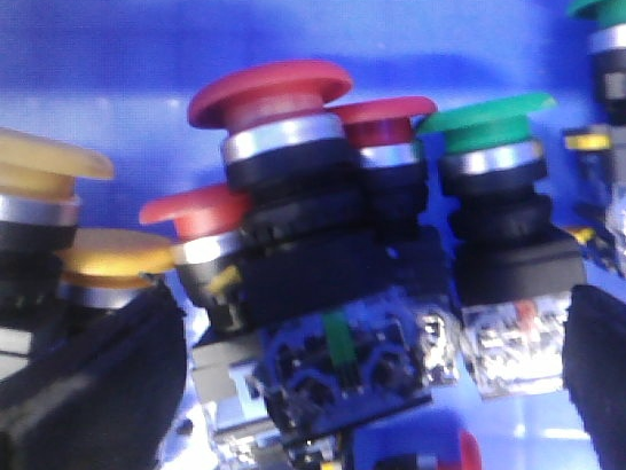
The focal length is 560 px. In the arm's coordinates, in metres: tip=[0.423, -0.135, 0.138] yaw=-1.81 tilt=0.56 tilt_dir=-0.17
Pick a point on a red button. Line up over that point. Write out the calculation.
Red button: pixel (210, 210)
Going straight down, the gripper lands at: (366, 358)
Gap right in the picture: about -0.040 m
Gap up in the picture: about 0.033 m
Picture right, in the arm's axes = (cos(yaw), sin(yaw)) = (cos(-1.81), sin(-1.81)) = (-0.237, -0.972)
Picture up, in the arm's axes = (-sin(yaw), cos(yaw)) = (0.972, -0.237)
Move = gap right * picture right + gap up * picture up = -0.040 * (-0.237, -0.972) + 0.033 * (0.972, -0.237) = (0.042, 0.031) m
New position = tip + move = (0.423, -0.135) + (0.042, 0.031) = (0.465, -0.104) m
Distance to move = sqrt(0.042^2 + 0.031^2) = 0.052 m
Lined up before the move (within 0.02 m)? 0.052 >= 0.02, so no
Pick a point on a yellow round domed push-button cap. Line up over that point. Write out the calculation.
Yellow round domed push-button cap: pixel (106, 257)
Going straight down, the gripper lands at: (366, 358)
Gap right in the picture: about -0.067 m
Gap up in the picture: about 0.022 m
Picture right, in the arm's axes = (cos(yaw), sin(yaw)) = (cos(-1.81), sin(-1.81)) = (-0.237, -0.972)
Picture up, in the arm's axes = (-sin(yaw), cos(yaw)) = (0.972, -0.237)
Move = gap right * picture right + gap up * picture up = -0.067 * (-0.237, -0.972) + 0.022 * (0.972, -0.237) = (0.037, 0.060) m
New position = tip + move = (0.423, -0.135) + (0.037, 0.060) = (0.460, -0.075) m
Distance to move = sqrt(0.037^2 + 0.060^2) = 0.070 m
Lined up before the move (within 0.02 m)? 0.070 >= 0.02, so no
